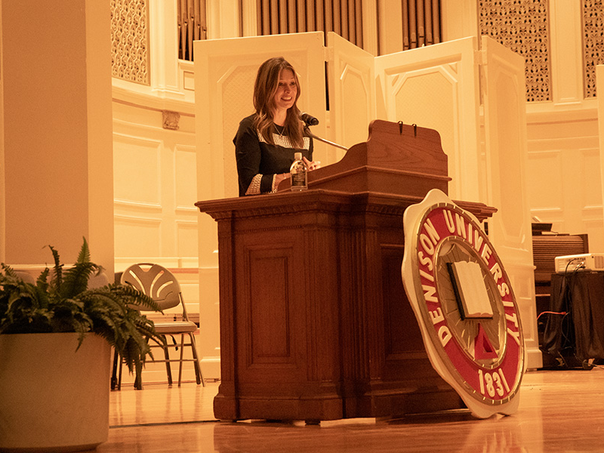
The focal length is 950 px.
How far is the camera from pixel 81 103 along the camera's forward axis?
3964 mm

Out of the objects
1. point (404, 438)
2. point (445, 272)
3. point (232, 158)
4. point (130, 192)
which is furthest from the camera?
point (130, 192)

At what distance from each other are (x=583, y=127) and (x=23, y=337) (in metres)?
7.59

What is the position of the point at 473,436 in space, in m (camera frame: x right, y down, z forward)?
(0.46, 0.56, 2.56)

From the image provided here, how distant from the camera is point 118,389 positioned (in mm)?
5359

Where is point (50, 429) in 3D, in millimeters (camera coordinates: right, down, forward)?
(-651, 526, 2447)

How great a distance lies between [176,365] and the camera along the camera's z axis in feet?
23.1

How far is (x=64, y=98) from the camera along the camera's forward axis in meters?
3.94

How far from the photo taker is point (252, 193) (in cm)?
350

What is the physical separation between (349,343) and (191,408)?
1001 millimetres

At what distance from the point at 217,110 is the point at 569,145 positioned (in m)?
4.28

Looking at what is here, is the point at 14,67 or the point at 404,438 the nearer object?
the point at 404,438

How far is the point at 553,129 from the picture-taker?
9170 mm

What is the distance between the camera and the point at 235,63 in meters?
6.24

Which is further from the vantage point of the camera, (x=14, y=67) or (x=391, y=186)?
(x=14, y=67)

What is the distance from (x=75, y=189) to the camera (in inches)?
154

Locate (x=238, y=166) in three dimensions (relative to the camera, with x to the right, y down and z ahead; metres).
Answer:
(-0.24, -0.23, 3.57)

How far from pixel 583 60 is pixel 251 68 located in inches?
167

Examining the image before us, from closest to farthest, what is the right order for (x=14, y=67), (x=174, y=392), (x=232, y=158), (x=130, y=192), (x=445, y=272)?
1. (x=445, y=272)
2. (x=14, y=67)
3. (x=174, y=392)
4. (x=232, y=158)
5. (x=130, y=192)

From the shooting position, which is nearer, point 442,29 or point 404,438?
point 404,438

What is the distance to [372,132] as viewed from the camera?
316cm

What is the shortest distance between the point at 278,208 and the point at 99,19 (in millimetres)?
1519

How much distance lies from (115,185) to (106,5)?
159 inches
